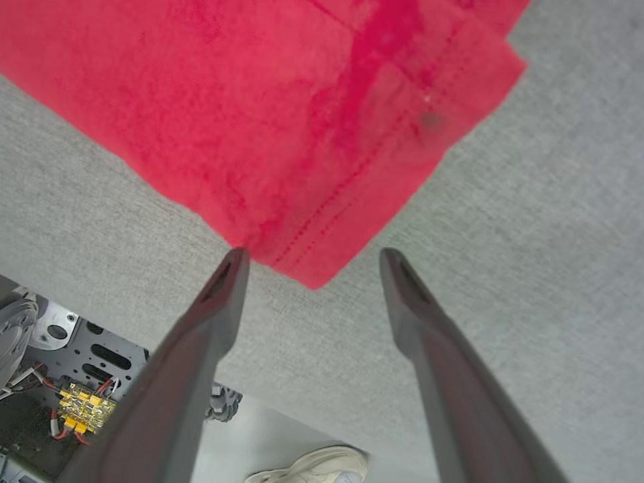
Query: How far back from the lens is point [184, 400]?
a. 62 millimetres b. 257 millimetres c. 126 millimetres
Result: a
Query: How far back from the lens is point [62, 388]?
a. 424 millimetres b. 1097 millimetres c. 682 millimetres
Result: a
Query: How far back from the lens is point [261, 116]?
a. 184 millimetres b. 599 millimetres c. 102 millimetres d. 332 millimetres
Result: c
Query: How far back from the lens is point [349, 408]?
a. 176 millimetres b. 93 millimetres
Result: a
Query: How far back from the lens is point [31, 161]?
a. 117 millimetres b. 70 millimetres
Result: a
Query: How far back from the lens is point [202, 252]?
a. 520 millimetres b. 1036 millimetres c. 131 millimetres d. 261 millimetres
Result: c
